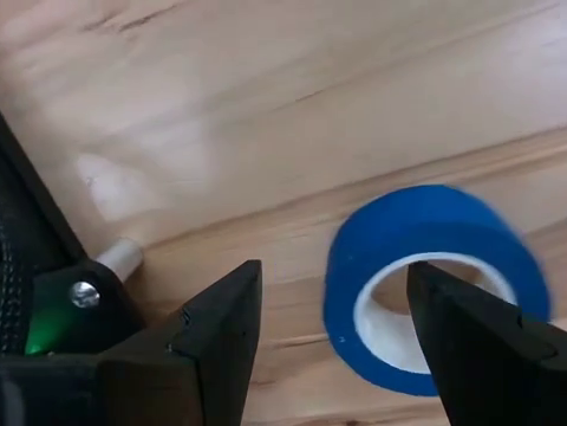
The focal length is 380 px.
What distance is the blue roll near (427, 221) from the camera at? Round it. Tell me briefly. Estimated at 0.10 m.
